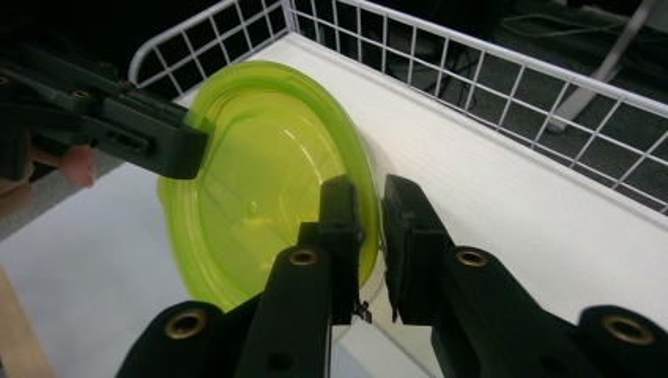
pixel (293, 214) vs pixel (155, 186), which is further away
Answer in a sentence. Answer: The farther one is pixel (155, 186).
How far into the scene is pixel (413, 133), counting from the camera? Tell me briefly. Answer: About 0.240 meters.
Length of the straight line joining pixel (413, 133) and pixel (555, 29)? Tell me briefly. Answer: Roughly 1.892 meters.
